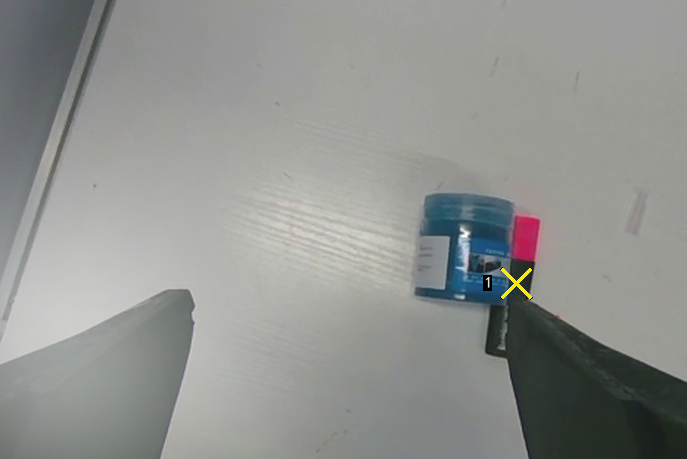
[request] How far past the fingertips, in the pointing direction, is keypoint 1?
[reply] 164 millimetres
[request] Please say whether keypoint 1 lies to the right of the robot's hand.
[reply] yes
